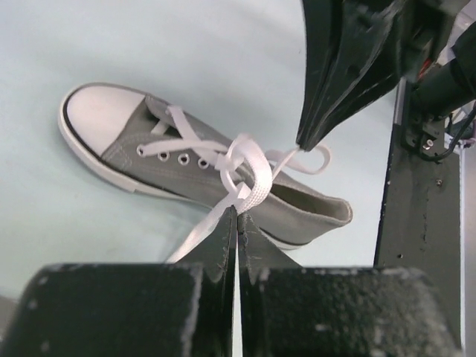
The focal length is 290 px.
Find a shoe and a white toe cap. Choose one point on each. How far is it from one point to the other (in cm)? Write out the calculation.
Shoe: pixel (137, 140), depth ≈ 22.6 cm
White toe cap: pixel (100, 111), depth ≈ 23.0 cm
Offset in the image plane ≈ 4.0 cm
Depth offset = 23.0 − 22.6 = 0.4 cm
Straight-line distance = √(offset in the image plane² + depth offset²) = √(4.0² + 0.4²) = 4.0 cm
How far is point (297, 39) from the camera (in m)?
0.40
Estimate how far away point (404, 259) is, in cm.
33.7
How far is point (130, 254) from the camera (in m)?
0.24
